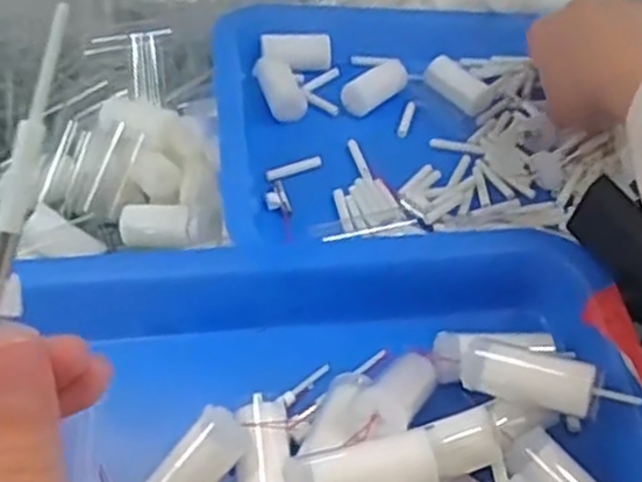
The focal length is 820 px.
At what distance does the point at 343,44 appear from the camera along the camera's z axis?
50.9 centimetres

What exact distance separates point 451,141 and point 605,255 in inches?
5.62

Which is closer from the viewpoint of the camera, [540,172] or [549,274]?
[549,274]

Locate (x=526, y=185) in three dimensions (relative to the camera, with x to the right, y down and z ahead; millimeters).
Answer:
(112, -30, 442)

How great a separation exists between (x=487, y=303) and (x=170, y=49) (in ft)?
0.824

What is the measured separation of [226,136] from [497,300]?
156 millimetres

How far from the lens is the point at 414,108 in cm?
47.9

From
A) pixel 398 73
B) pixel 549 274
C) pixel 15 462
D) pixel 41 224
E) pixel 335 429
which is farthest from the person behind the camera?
pixel 398 73

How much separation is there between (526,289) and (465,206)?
2.88 inches

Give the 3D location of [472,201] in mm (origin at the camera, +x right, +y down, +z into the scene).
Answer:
(79, -20, 424)

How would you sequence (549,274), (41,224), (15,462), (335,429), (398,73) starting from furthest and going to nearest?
1. (398,73)
2. (41,224)
3. (549,274)
4. (335,429)
5. (15,462)

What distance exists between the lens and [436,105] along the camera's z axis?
480 millimetres

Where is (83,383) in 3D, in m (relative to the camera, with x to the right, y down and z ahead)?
(-0.051, 0.031, 0.179)

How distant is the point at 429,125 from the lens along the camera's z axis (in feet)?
1.545

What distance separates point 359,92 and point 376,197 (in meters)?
0.077

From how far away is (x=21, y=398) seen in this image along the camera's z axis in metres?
0.154

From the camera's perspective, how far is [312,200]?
1.369 feet

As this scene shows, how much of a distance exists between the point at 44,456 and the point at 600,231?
0.844 feet

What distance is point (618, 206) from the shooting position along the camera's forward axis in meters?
0.336

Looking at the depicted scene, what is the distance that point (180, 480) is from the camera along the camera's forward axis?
280 millimetres

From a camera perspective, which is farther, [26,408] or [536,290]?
[536,290]

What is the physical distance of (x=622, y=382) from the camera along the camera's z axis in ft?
1.019

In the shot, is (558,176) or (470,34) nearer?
(558,176)
